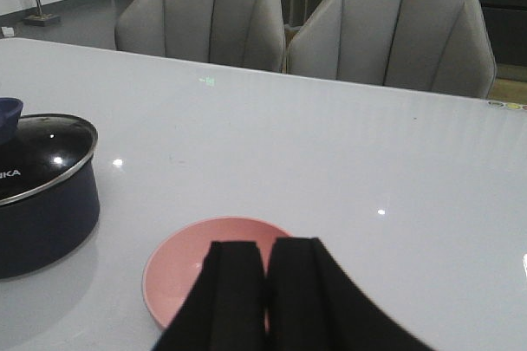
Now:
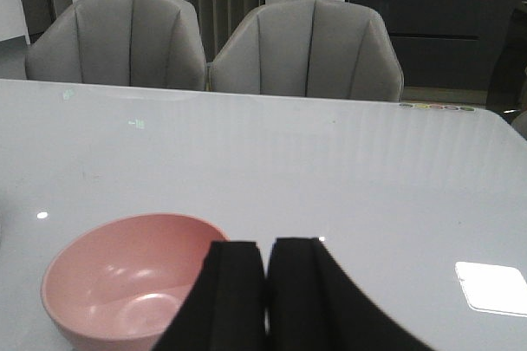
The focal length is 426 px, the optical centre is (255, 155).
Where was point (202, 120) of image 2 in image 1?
[279, 107]
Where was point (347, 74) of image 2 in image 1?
[432, 59]
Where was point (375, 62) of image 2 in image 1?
[466, 50]
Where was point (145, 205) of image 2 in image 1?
[224, 197]
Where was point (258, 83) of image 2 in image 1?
[336, 63]
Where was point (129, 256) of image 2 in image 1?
hidden
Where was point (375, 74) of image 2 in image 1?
[465, 62]
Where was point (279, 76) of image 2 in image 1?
[359, 57]
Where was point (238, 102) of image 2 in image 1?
[316, 89]
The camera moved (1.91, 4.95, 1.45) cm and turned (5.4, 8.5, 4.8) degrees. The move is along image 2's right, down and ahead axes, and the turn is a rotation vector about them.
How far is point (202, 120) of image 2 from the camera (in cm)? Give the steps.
Match in image 1: (279, 107)
Lens distortion: small
Without the rotation = (279, 107) rotated by (-5.4, -8.5, -4.8) degrees = (213, 148)
Disparity in y = 148 - 120 = 28 px
Pixels from centre = 148 - 155 = -7 px
Depth = (focal length · move down - pixels from centre · move ahead) / disparity = (426 · 4.95 - (-7) · 1.45) / 28 = (2108.7 - (-10.15)) / 28 = 2118.85 / 28 = 75.7 cm
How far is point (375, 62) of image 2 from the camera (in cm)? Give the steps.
Match in image 1: (466, 50)
Lens distortion: small
Without the rotation = (466, 50) rotated by (-5.4, -8.5, -4.8) degrees = (382, 83)
Disparity in y = 83 - 62 = 21 px
Pixels from centre = 83 - 155 = -72 px
Depth = (focal length · move down - pixels from centre · move ahead) / disparity = (426 · 4.95 - (-72) · 1.45) / 21 = (2108.7 - (-104.4)) / 21 = 2213.1 / 21 = 105.4 cm
